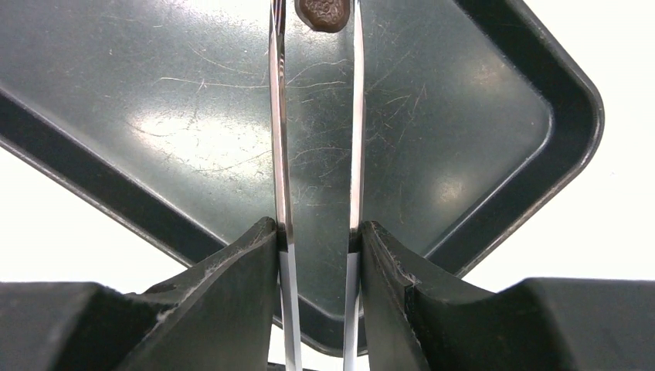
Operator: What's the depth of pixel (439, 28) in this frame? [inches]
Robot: 7.6 inches
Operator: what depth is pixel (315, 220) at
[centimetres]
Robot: 23.4 centimetres
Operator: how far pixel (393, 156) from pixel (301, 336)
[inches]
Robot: 5.6 inches
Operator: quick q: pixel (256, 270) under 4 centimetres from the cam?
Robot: No
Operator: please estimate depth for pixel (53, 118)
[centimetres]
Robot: 20.7 centimetres
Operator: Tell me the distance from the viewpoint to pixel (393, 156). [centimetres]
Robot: 22.0 centimetres
